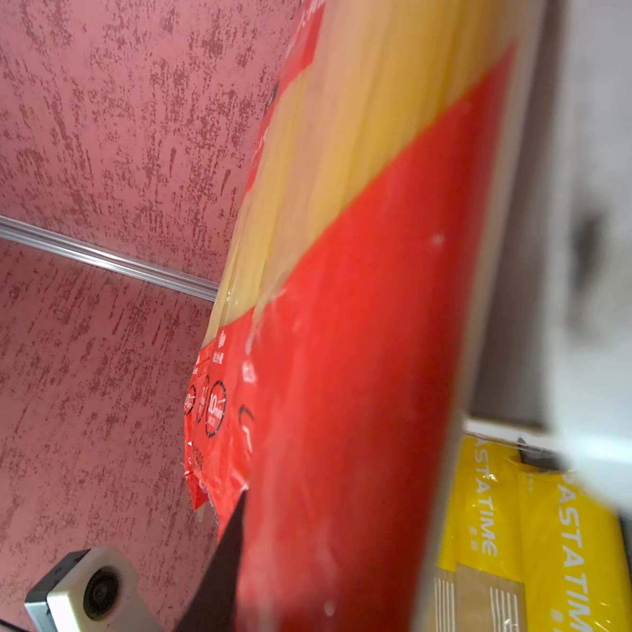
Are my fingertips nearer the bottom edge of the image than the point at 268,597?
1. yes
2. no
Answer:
2. no
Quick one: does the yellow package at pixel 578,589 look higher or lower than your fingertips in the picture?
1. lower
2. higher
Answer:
1. lower
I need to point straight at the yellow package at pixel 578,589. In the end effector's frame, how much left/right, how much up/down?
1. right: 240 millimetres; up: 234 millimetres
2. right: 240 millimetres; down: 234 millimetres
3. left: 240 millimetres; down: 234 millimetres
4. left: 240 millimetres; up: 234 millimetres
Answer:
2. right: 240 millimetres; down: 234 millimetres
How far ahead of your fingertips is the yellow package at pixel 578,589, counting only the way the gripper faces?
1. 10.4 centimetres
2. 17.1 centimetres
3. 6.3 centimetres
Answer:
1. 10.4 centimetres
